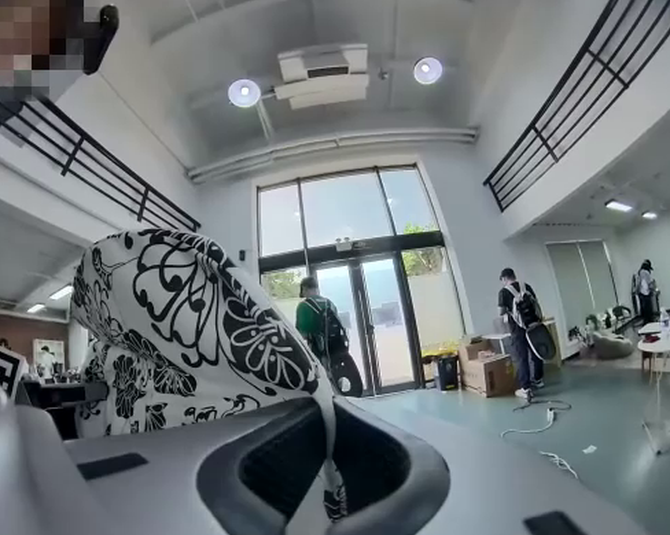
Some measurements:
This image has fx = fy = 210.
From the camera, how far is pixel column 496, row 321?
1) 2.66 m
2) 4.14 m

1)

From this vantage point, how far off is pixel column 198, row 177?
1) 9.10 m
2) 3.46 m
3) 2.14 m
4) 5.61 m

2)

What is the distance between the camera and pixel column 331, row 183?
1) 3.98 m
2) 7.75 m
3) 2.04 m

1)

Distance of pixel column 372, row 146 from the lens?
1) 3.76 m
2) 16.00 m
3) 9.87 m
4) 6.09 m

1)

